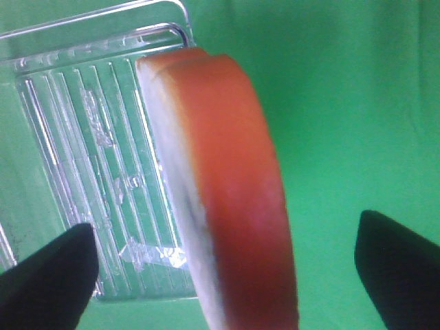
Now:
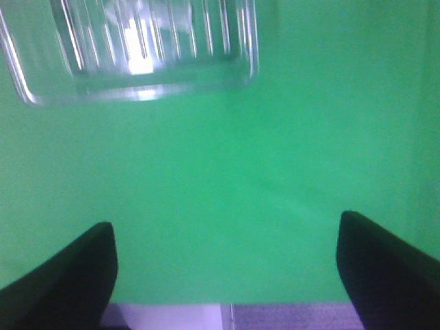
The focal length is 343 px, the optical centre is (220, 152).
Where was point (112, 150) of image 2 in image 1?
out of view
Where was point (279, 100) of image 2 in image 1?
out of view
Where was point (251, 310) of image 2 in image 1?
out of view
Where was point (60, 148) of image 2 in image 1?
out of view
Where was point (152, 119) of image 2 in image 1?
out of view
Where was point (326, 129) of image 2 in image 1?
out of view
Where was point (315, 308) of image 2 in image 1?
out of view
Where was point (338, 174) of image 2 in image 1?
out of view
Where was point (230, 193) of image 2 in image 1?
out of view
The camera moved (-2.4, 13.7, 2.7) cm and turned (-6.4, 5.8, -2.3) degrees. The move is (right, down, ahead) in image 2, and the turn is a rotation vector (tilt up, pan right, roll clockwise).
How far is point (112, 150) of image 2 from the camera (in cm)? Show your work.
Match in image 1: out of view, so can't triangulate
Depth ≈ 25.9 cm
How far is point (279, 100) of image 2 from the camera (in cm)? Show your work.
Match in image 1: out of view, so can't triangulate
Depth ≈ 23.4 cm
